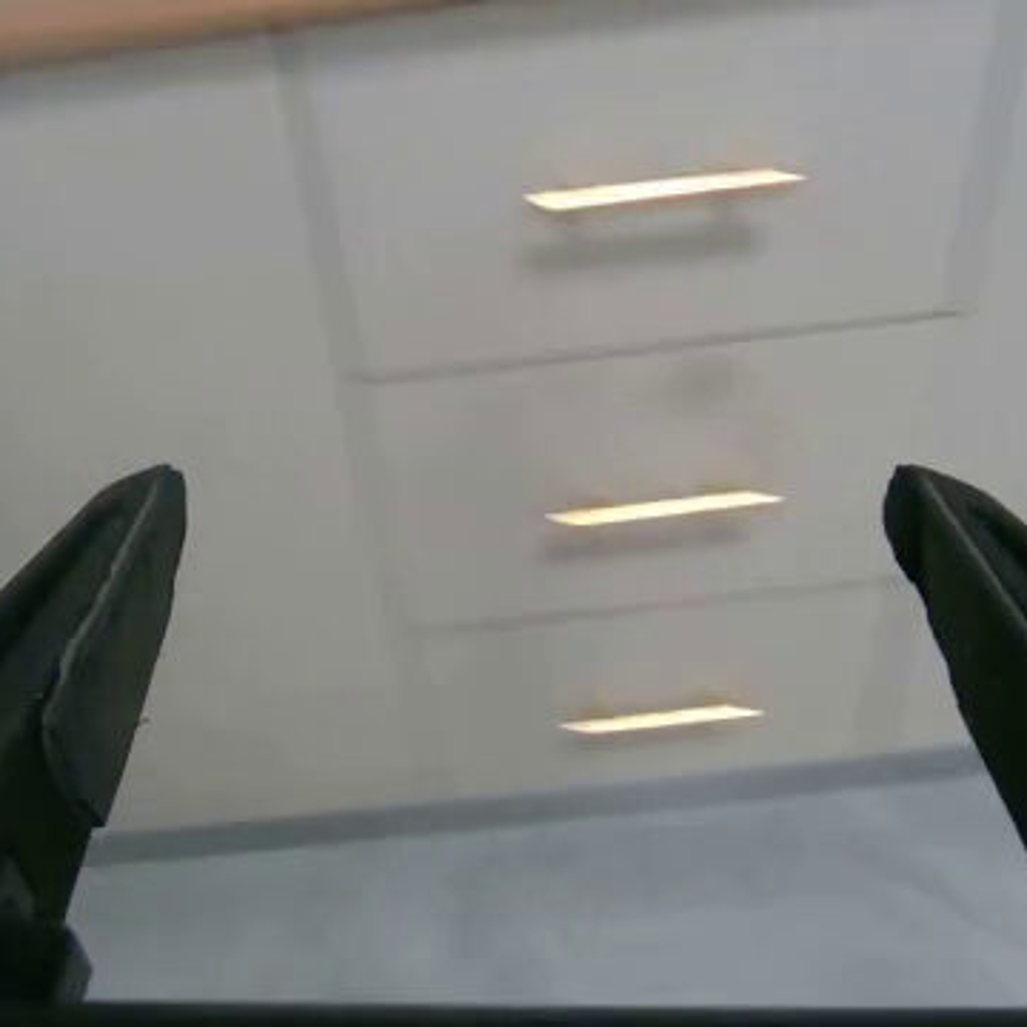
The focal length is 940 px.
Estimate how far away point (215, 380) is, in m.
0.60
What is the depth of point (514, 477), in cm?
65.6
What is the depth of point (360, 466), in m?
0.64
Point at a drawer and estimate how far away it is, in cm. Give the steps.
Location: (497, 101)
Endpoints: (336, 202), (979, 127)
Size in the image = √((979 - 336)² + (202 - 127)²) = 647 px
Actual size ≈ 38.1 cm
Distance = focal length × actual size / size in the image = 940 × 38.1 / 647 = 55.4 cm
